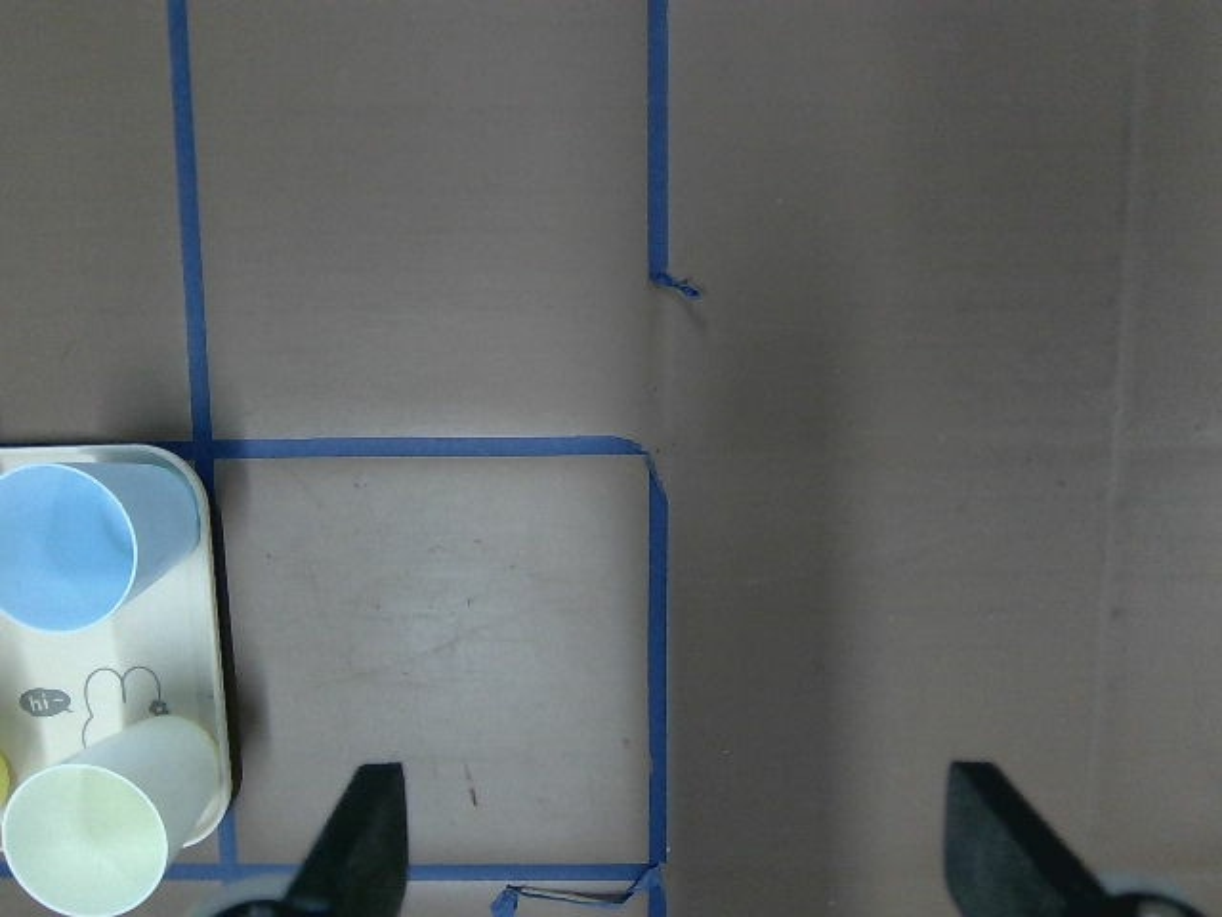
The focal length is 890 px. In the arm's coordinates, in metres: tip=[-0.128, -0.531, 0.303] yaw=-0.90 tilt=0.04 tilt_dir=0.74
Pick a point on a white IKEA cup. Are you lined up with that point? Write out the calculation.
White IKEA cup: at (100, 822)
Going straight down, the gripper lands at: (646, 528)
Offset right in the image ≈ -0.294 m
Offset up in the image ≈ -0.151 m
Image right, in the arm's axes = (cos(yaw), sin(yaw)) = (cos(-0.90), sin(-0.90)) = (0.622, -0.783)
Image up, in the arm's axes = (-sin(yaw), cos(yaw)) = (0.783, 0.622)
Move = offset right · image right + offset up · image up = -0.294 · (0.622, -0.783) + (-0.151) · (0.783, 0.622) = (-0.301, 0.136) m
New position = tip + move = (-0.128, -0.531) + (-0.301, 0.136) = (-0.429, -0.395) m
Distance to move = √((-0.301)² + 0.136²) = 0.330 m
Lined up (within 0.02 m)? 0.330 ≥ 0.02, so no
